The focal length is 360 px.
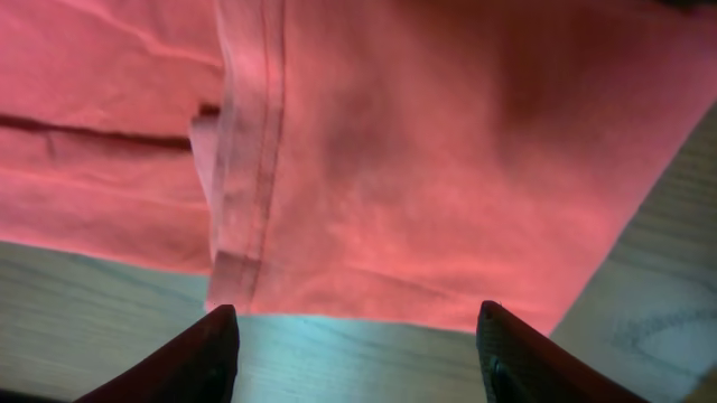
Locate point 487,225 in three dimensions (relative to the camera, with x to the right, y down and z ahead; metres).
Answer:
(0.057, 0.011, 0.155)

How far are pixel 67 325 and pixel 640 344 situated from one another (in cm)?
33.8

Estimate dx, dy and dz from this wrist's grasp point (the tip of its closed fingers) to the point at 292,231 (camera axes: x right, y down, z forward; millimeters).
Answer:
(-27, -21, 64)

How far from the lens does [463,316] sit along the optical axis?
7.22 inches

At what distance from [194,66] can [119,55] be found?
3.0 centimetres

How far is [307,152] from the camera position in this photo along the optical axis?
146 mm

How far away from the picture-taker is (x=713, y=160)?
0.502ft

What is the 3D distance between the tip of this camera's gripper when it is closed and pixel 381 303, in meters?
0.089

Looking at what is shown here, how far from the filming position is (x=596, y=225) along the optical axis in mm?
153

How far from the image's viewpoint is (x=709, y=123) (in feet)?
0.478

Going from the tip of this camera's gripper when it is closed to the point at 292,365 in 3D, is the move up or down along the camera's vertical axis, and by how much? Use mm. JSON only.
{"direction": "down", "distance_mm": 69}

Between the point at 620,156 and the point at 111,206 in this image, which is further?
the point at 111,206

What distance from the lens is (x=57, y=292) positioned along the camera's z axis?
208mm

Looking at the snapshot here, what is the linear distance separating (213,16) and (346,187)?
0.270 feet

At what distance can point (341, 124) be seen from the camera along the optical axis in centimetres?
14.1

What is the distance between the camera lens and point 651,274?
0.597 feet

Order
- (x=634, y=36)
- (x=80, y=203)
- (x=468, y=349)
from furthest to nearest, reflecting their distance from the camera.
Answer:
(x=468, y=349), (x=80, y=203), (x=634, y=36)

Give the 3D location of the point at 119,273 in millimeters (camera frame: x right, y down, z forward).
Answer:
(-130, 41, 199)

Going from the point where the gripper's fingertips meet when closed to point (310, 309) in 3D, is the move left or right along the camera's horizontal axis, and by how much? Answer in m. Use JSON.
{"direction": "left", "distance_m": 0.022}

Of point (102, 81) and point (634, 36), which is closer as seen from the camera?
point (634, 36)

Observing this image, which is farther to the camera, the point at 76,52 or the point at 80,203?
the point at 80,203

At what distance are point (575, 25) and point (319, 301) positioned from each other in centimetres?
15.5

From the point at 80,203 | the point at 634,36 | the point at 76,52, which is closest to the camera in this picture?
the point at 634,36

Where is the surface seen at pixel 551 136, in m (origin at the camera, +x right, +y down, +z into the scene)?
(0.074, -0.024, 0.136)

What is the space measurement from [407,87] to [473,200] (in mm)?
54

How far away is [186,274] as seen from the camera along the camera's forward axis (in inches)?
7.69

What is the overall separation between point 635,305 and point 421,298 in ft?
0.384
